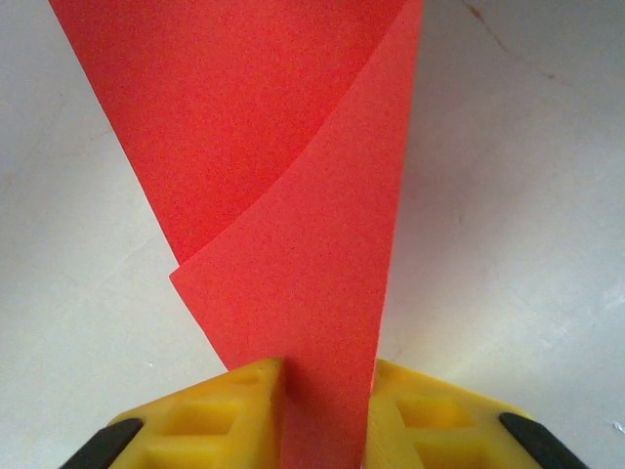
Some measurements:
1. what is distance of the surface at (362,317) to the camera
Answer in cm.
9
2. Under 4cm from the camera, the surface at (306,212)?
No.
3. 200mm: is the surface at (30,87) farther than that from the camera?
No.
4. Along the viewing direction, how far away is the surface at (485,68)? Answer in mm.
93
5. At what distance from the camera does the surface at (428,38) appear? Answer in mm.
95
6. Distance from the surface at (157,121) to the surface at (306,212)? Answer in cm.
5
